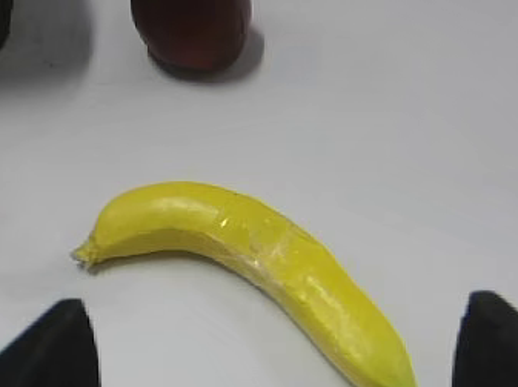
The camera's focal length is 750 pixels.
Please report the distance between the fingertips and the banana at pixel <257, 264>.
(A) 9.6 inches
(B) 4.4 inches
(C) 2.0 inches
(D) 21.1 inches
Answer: (A)
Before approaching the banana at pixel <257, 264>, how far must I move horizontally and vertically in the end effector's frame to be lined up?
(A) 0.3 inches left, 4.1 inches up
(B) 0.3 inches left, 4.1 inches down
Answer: (B)
